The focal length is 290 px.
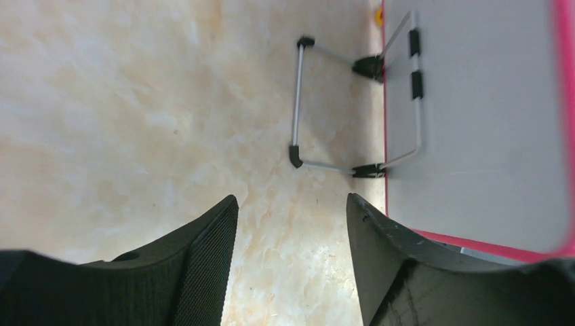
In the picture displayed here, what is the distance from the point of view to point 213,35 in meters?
0.282

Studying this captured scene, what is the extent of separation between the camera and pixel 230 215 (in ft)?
0.451

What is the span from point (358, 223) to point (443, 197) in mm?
209

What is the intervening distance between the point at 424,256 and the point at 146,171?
224mm

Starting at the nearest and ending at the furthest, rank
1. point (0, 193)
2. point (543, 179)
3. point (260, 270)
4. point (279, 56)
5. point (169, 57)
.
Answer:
point (0, 193)
point (543, 179)
point (169, 57)
point (260, 270)
point (279, 56)

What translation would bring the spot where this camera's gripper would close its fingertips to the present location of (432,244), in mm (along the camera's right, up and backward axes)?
(41, -4, 64)

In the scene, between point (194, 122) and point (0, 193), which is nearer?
point (0, 193)

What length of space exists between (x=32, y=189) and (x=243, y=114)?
0.174 metres

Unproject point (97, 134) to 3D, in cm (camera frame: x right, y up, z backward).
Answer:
(-14.6, 2.1, -21.7)

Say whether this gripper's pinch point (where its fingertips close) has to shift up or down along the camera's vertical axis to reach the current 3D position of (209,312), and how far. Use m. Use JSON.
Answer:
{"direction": "down", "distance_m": 0.034}

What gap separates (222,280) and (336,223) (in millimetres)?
260

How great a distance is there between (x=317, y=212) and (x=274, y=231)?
0.212ft

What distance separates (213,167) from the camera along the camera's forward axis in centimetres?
27.2

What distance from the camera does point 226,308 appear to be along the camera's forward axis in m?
0.270

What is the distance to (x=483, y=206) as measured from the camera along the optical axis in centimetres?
25.7

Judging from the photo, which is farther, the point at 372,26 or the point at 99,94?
the point at 372,26

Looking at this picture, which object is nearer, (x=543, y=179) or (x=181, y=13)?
(x=543, y=179)

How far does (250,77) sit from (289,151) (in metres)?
0.089

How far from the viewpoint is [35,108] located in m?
0.197

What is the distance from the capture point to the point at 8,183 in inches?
7.32

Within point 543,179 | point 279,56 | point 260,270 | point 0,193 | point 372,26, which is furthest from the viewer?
point 372,26

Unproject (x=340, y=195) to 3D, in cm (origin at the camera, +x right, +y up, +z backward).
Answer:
(6.2, -4.2, -37.5)

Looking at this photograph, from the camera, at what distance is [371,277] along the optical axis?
0.106 m

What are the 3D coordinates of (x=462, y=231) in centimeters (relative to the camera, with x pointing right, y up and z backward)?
(15.7, -6.4, -27.0)

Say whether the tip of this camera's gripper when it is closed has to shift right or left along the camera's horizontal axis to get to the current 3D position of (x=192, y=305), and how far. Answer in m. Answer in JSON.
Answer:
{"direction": "left", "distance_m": 0.030}

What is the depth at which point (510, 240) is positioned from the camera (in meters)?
0.228

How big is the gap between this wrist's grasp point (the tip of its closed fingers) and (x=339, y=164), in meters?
0.237
